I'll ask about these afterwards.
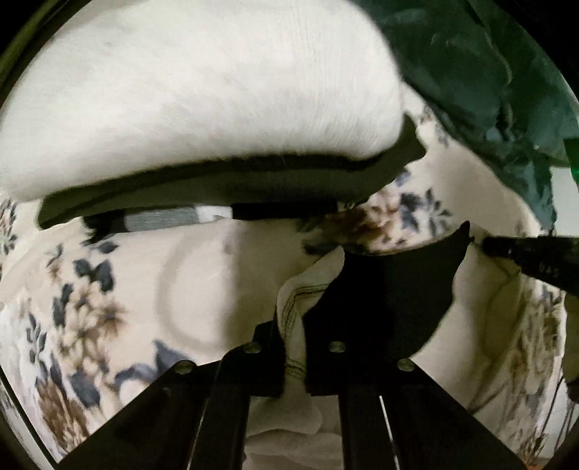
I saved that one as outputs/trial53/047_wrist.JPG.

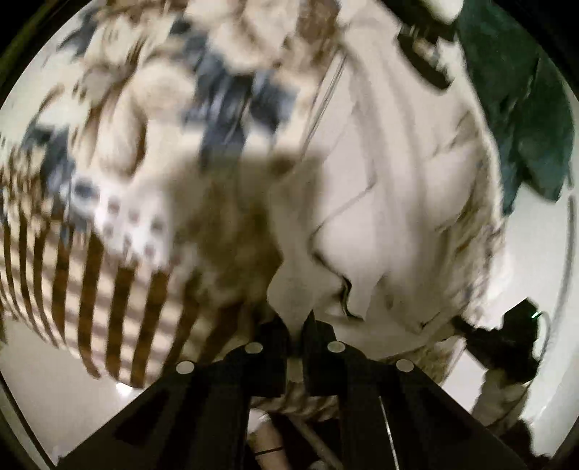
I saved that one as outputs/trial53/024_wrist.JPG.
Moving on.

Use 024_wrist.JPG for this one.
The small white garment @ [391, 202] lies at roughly 0.170 meters from the camera.
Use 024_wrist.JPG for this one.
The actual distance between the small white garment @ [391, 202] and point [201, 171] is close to 0.145 meters.
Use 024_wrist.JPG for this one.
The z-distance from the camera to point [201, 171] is 0.111 meters.
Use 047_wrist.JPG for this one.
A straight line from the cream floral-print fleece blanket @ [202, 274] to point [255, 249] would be 0.040 meters long.
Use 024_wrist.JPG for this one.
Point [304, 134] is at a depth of 0.131 meters.
